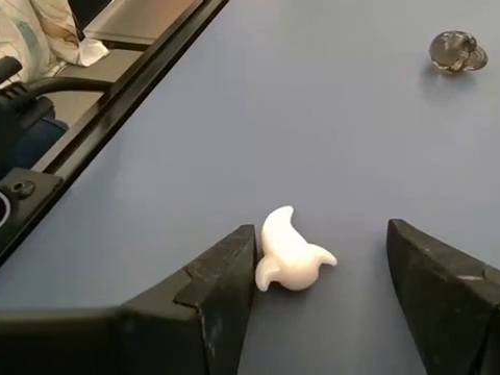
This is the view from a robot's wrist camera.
Which piece, left or right, would the dark trinket at pixel (x=456, y=50) land in if the picture were sliced top to bottom at a point between the white ghost trinket at pixel (x=292, y=250) and the dark trinket at pixel (x=456, y=50)?
1) left
2) right
Answer: 2)
Suppose the white ghost trinket at pixel (x=292, y=250) was accidentally set down in the dark trinket at pixel (x=456, y=50)'s spot. To return it, should it go right or left in this view?
1) right
2) left
Answer: 2)
